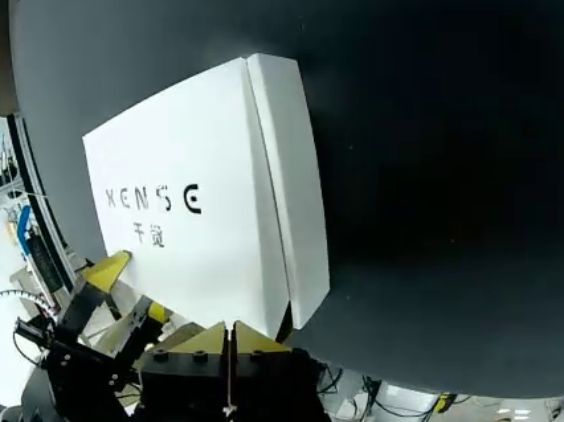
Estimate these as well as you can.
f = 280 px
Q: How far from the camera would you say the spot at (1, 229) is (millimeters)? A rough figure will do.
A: 1891 mm.
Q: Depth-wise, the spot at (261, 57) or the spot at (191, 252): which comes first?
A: The spot at (261, 57).
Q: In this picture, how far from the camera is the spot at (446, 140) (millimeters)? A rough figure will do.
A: 106 mm.
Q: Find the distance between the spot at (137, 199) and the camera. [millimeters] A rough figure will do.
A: 161 mm.
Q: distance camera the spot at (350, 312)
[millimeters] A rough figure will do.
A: 168 mm.
